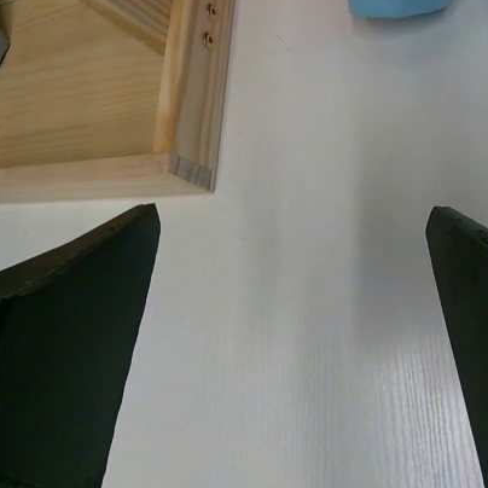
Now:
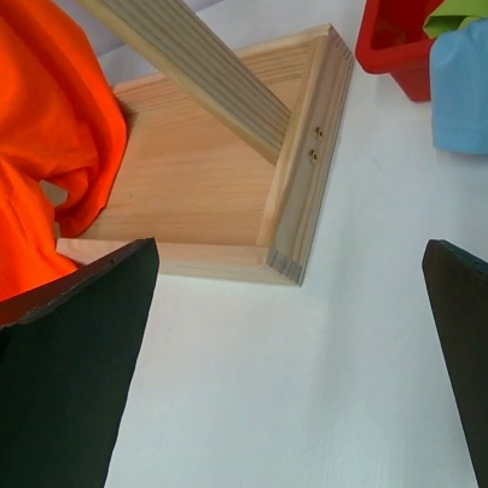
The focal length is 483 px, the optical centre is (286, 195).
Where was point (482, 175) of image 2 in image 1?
[403, 44]
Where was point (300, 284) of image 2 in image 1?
[211, 190]
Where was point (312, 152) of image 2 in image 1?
[206, 35]
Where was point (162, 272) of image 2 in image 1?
[48, 199]
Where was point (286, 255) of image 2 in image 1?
[192, 160]
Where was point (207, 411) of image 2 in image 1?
hidden
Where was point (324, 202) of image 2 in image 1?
[227, 94]
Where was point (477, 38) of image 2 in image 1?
out of view
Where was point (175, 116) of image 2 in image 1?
[33, 11]
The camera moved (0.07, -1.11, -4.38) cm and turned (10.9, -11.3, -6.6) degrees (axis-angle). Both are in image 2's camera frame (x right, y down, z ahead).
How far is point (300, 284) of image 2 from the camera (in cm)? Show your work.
Match in image 1: (211, 190)
Lens distortion: small
Corrected for the turn = (211, 190) rotated by (-10.9, 11.3, 6.6) degrees = (302, 279)
Disparity in y = 279 - 284 = -5 px, too small to triangulate
Depth ~ 37.2 cm
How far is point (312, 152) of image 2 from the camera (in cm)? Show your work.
Match in image 1: (206, 35)
Lens distortion: small
Corrected for the turn = (206, 35) rotated by (-10.9, 11.3, 6.6) degrees = (316, 131)
Disparity in y = 131 - 152 = -21 px
Pixels from centre = 131 - 195 = -64 px
Depth = (focal length * move down - pixels from centre * move ahead) / disparity = (483 * (-1.11) - (-64) * (-4.38)) / (-21) = (-536.13 - 280.32) / (-21) = -816.45 / (-21) = 38.9 cm
